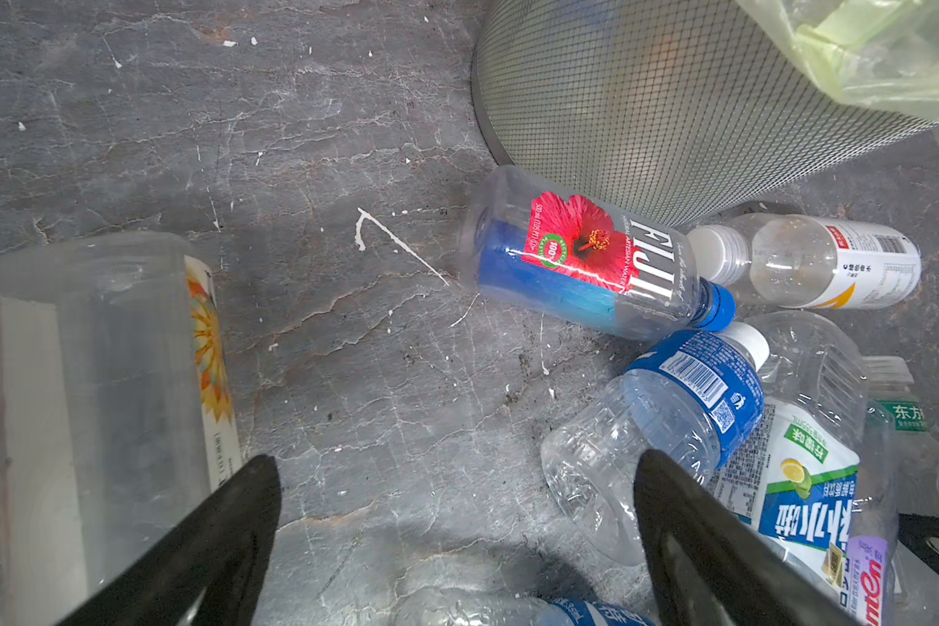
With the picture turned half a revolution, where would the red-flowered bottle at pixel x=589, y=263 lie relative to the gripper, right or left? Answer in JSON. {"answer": "left"}
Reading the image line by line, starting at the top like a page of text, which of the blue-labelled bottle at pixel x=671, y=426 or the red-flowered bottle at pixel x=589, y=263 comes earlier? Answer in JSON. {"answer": "the red-flowered bottle"}
